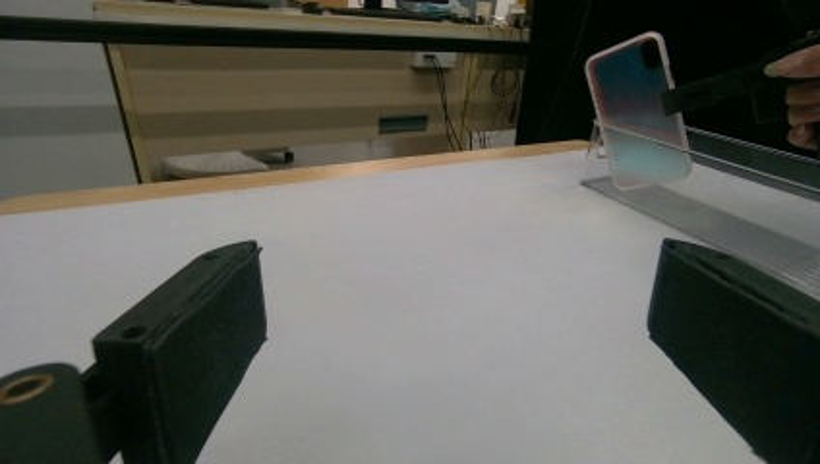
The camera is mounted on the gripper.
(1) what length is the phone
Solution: Based on the photo, the length of the phone is estimated at 5.7 in.
